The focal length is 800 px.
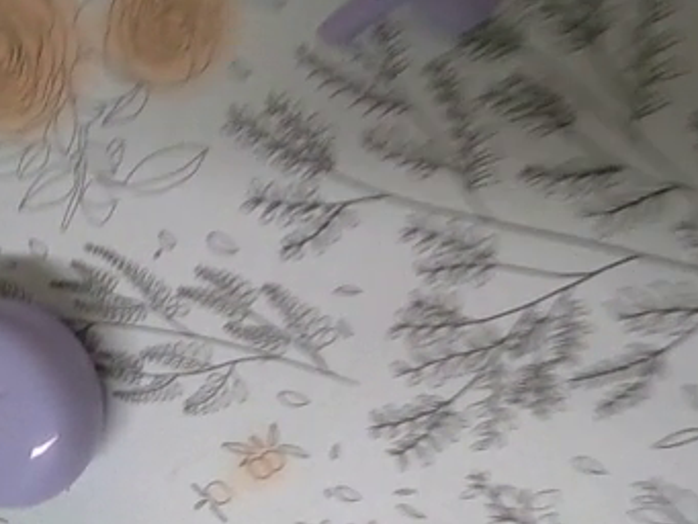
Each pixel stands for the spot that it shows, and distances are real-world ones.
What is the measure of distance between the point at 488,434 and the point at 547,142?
0.193ft

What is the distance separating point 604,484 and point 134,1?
0.139 meters

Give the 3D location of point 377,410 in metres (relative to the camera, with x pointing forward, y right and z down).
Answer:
(0.169, 0.006, 0.031)

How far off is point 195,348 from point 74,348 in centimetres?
2.8

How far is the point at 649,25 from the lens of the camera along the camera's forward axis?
14.5cm

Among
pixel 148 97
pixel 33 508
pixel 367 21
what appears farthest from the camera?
pixel 33 508

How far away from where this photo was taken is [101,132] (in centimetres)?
17.6

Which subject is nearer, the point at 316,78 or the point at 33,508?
the point at 316,78

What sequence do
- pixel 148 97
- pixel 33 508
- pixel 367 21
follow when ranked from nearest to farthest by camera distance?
pixel 367 21 → pixel 148 97 → pixel 33 508

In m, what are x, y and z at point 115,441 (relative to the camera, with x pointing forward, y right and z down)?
(0.187, -0.056, 0.043)

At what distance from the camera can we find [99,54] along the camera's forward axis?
0.173 m

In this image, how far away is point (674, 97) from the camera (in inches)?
5.74

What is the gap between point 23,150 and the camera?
0.182m

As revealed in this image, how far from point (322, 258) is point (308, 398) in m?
0.031

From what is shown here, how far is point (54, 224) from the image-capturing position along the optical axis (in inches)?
7.19

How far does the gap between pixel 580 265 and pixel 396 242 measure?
0.116ft

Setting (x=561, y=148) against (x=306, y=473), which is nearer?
(x=561, y=148)

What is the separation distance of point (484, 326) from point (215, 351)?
5.9 cm

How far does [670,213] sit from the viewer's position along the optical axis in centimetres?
14.9

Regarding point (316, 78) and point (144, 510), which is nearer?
point (316, 78)

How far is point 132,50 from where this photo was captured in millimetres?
171

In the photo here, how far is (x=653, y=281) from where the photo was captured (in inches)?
5.95

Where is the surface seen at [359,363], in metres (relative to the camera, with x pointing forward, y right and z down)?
(0.168, 0.002, 0.021)
